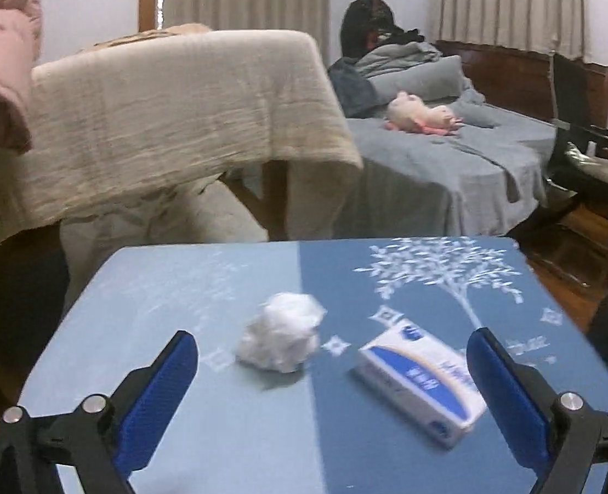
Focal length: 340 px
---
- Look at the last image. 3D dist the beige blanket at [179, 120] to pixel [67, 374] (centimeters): 45.2
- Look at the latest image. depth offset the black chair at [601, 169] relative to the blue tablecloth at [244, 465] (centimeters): 71.5
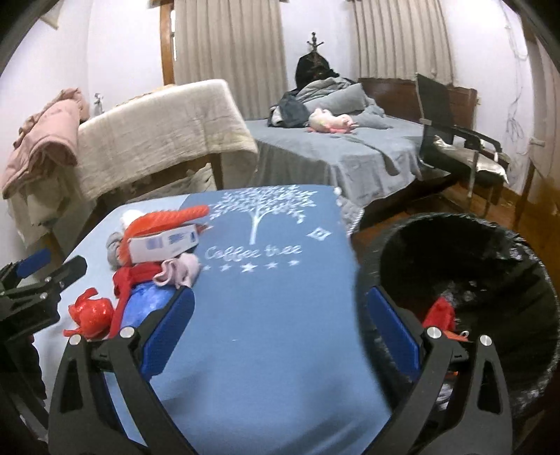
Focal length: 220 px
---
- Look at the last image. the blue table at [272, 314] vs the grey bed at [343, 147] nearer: blue table
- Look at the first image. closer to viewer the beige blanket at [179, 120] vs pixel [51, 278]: beige blanket at [179, 120]
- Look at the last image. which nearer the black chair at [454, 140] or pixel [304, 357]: pixel [304, 357]
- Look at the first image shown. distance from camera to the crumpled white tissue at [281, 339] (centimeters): 23.0
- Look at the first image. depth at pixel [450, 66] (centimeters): 140.7
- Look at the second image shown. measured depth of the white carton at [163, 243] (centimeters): 20.7
